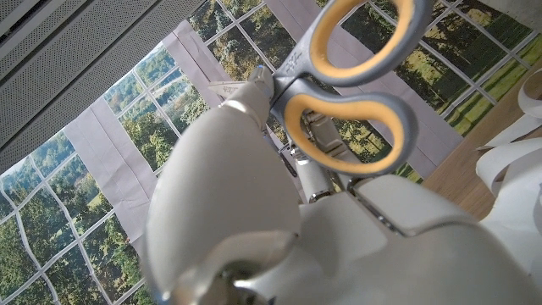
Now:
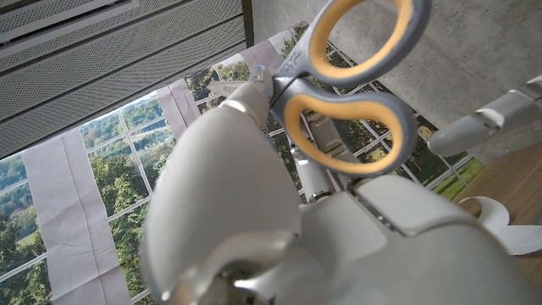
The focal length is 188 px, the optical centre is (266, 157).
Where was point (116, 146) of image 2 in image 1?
[141, 105]
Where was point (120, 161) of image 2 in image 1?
[149, 119]
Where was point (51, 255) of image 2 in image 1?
[117, 210]
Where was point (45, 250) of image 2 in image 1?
[111, 207]
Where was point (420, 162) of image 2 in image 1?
[469, 53]
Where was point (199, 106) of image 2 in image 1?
[209, 46]
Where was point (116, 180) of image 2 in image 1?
[150, 137]
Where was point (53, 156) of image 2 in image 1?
[90, 127]
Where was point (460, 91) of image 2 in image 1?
out of view
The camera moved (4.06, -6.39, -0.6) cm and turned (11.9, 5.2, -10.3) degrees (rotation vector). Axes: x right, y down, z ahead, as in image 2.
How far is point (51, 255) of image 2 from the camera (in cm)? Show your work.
Same point in image 1: (117, 210)
Lens distortion: small, but non-square pixels can throw off triangulation
Estimated depth ≈ 46.6 cm
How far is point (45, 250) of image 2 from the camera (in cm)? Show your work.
Same point in image 1: (111, 207)
Lens distortion: small, but non-square pixels can throw off triangulation
Estimated depth ≈ 46.9 cm
